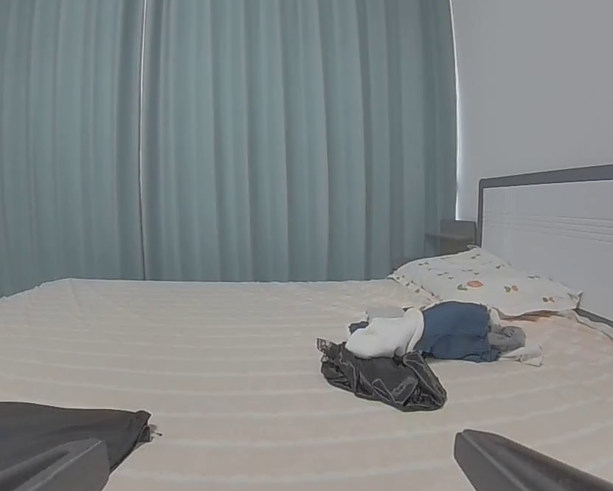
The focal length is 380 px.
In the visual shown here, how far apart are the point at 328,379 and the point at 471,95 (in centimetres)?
168.8

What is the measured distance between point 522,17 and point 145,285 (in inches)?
73.92

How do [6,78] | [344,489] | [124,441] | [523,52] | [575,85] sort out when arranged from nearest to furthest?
[344,489], [124,441], [575,85], [523,52], [6,78]

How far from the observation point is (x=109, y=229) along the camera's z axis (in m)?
1.922

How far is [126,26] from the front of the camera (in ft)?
5.909

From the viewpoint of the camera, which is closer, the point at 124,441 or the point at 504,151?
the point at 124,441

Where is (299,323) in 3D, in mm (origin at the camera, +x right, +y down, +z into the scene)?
(-19, 222, 1074)

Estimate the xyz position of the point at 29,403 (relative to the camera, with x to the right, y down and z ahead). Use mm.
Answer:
(-468, 271, 524)

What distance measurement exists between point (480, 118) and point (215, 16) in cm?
145.6

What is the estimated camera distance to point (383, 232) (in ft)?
6.773

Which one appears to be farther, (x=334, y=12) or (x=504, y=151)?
(x=334, y=12)

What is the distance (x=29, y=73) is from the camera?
178.6 cm

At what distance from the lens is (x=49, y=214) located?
188.7 cm

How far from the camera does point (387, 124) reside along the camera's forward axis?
6.515ft

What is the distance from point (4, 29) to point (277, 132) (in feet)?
6.080

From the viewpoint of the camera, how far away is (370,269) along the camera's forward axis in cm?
207.5

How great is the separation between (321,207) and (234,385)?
1.417 meters

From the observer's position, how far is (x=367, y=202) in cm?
203.6

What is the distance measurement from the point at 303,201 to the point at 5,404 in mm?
1648

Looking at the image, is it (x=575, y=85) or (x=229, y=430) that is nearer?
(x=229, y=430)

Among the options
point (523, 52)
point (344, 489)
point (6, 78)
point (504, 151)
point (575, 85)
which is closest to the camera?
point (344, 489)

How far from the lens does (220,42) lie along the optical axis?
1.856 metres

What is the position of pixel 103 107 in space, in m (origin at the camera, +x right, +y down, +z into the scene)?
(-1.094, -0.761, 1.848)
